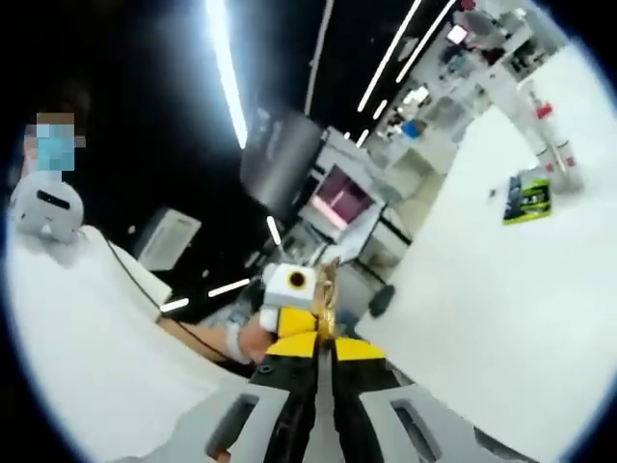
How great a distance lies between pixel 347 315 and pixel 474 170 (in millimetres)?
1414

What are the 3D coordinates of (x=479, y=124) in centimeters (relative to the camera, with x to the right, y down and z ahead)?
(73.9, -54.4, 62.0)

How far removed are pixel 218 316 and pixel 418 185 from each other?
18.652 feet

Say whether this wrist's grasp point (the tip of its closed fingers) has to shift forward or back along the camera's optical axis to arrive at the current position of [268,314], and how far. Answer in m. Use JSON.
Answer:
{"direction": "forward", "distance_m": 0.071}

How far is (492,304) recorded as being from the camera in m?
0.205

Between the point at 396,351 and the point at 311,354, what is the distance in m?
0.327

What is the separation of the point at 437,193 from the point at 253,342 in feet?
9.495

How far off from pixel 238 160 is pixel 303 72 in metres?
1.696

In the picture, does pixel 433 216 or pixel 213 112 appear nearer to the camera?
pixel 433 216

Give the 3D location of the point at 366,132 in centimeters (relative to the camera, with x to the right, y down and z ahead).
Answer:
(124.9, -298.2, 495.1)

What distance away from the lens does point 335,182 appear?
79.2 centimetres

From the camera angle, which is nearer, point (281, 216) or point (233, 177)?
point (281, 216)

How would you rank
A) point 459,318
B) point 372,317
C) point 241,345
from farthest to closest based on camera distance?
point 372,317 → point 241,345 → point 459,318

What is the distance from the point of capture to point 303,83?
2.499 meters

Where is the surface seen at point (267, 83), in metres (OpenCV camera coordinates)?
(-0.693, -2.039, 1.993)

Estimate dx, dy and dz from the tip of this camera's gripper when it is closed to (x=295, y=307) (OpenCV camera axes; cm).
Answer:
(-4.5, 3.0, 12.7)

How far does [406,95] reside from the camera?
411.6 centimetres

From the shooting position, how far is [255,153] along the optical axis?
2.737 feet

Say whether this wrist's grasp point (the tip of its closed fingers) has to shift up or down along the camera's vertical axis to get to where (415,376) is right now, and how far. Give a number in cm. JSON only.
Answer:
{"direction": "down", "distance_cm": 15.3}

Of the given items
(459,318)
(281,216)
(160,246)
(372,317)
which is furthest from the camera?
(160,246)

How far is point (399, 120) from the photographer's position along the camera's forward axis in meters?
4.372

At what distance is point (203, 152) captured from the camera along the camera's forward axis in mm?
2089

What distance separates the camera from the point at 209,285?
4.522m

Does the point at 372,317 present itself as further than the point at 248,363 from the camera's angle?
Yes

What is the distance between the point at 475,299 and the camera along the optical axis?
243 mm

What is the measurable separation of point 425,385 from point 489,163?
585 millimetres

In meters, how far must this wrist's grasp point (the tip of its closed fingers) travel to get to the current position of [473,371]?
0.208
